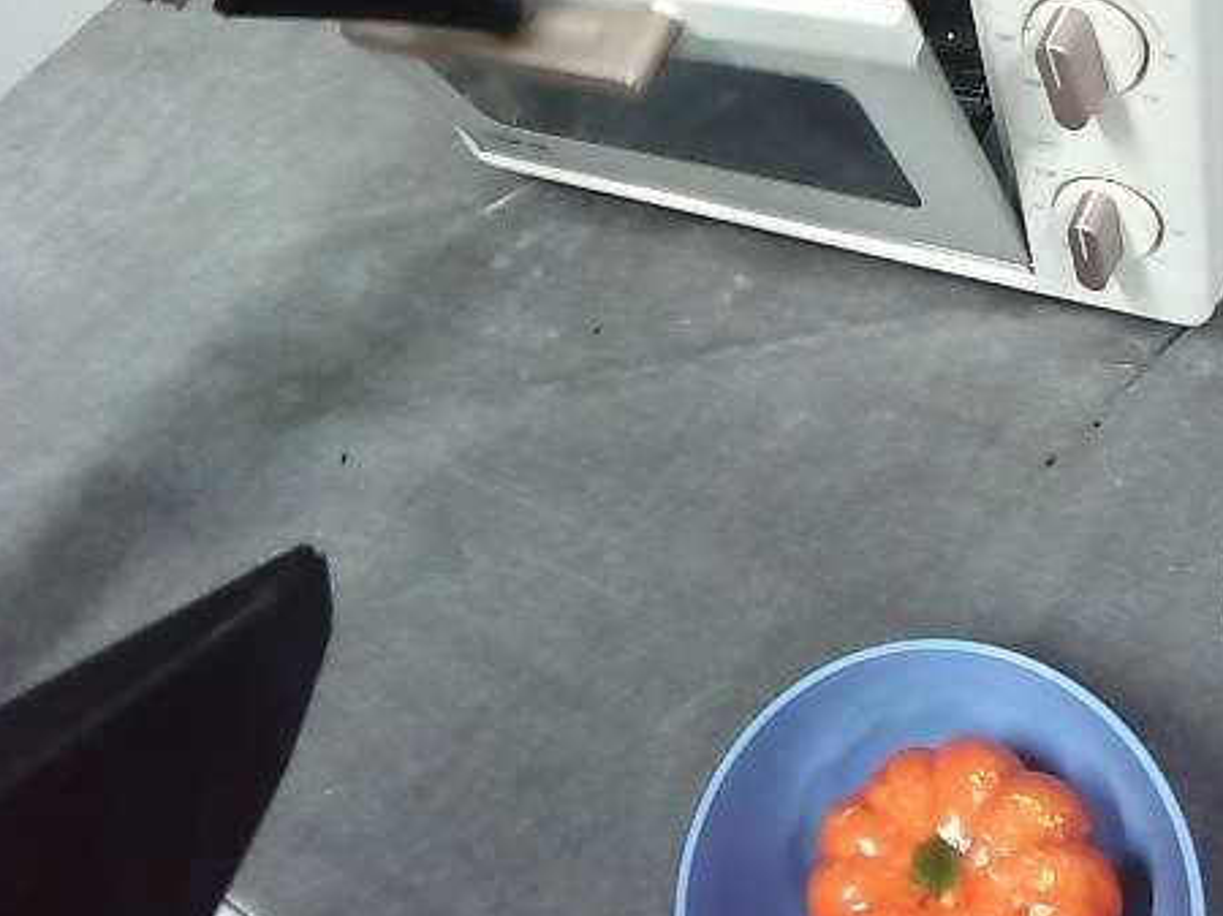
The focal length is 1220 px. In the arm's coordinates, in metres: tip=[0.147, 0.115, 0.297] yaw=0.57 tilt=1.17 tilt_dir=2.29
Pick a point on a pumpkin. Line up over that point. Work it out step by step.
Pumpkin: pixel (963, 849)
Going straight down, the gripper lands: below the image
Offset right in the image ≈ -0.026 m
Offset up in the image ≈ 0.054 m
Image right, in the arm's axes = (cos(yaw), sin(yaw)) = (cos(0.57), sin(0.57)) = (0.842, 0.540)
Image up, in the arm's axes = (-sin(yaw), cos(yaw)) = (-0.540, 0.842)
Move = offset right · image right + offset up · image up = -0.026 · (0.842, 0.540) + 0.054 · (-0.540, 0.842) = (-0.051, 0.031) m
Target = tip + move = (0.147, 0.115) + (-0.051, 0.031) = (0.096, 0.146) m
Distance to move = √((-0.051)² + 0.031²) = 0.060 m
Lined up already (within 0.02 m)? 0.060 ≥ 0.02, so no
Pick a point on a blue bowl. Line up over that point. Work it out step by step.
Blue bowl: pixel (873, 702)
Going straight down, the gripper lands: below the image
Offset right in the image ≈ -0.051 m
Offset up in the image ≈ 0.104 m
Image right, in the arm's axes = (cos(yaw), sin(yaw)) = (cos(0.57), sin(0.57)) = (0.842, 0.540)
Image up, in the arm's axes = (-sin(yaw), cos(yaw)) = (-0.540, 0.842)
Move = offset right · image right + offset up · image up = -0.051 · (0.842, 0.540) + 0.104 · (-0.540, 0.842) = (-0.099, 0.060) m
Target = tip + move = (0.147, 0.115) + (-0.099, 0.060) = (0.048, 0.175) m
Distance to move = √((-0.099)² + 0.060²) = 0.116 m
Lined up already (within 0.02 m)? 0.116 ≥ 0.02, so no
